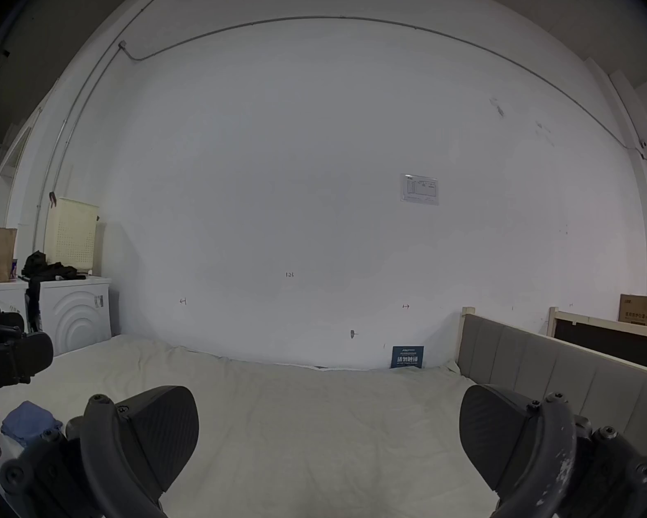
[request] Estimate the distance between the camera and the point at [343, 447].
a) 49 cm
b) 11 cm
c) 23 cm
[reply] a
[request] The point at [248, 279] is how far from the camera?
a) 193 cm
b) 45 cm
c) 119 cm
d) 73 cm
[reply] c
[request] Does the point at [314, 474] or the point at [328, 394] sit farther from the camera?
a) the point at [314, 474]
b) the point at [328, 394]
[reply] b
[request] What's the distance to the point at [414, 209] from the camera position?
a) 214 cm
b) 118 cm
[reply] b
